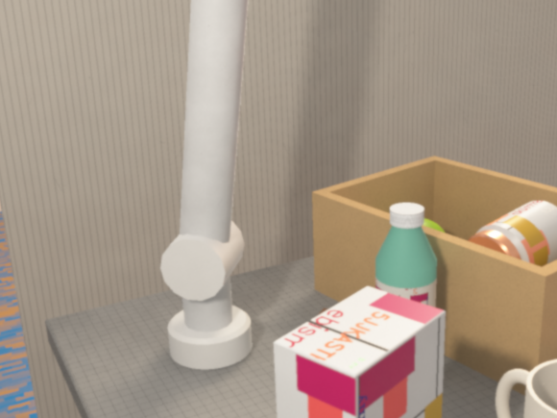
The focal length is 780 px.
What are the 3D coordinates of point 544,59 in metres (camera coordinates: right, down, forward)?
(0.442, -0.249, 1.296)

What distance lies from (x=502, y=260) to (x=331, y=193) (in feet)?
0.781

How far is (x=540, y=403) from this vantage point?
51.2 cm

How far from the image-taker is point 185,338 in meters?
0.745

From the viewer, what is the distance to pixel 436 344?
1.631 ft

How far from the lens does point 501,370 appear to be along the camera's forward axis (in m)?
0.706

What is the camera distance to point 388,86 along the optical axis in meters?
1.176

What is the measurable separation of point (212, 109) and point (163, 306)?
29.8 centimetres

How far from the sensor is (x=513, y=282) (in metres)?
0.671

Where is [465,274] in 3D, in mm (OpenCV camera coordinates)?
(171, 60, 714)

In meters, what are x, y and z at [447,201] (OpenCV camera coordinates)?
(0.208, -0.009, 0.964)

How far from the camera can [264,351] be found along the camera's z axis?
78.3 cm

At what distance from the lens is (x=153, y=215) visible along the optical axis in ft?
3.507

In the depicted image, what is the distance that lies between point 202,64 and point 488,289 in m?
0.319

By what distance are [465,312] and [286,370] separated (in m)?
0.307

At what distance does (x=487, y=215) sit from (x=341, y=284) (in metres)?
0.199

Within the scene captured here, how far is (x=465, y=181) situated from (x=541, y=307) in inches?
11.89

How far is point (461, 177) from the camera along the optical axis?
3.071ft
